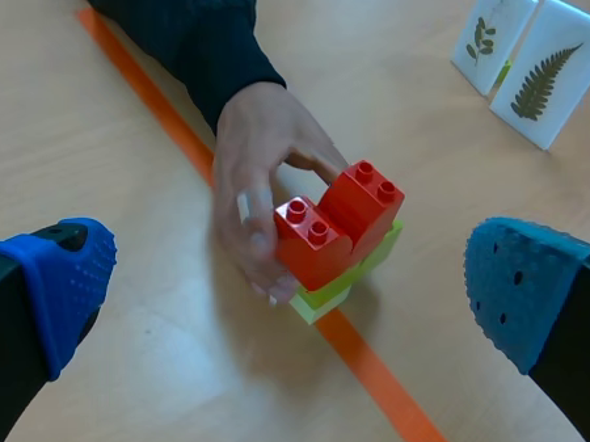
Prompt: Would rotating the camera to the left push the fern card located at (546, 72) further from the centre of view?
Response: yes

Prompt: The sprig card located at (484, 29) would fall on which page of a book spread, right or left, if the image is printed as-is?
Response: right

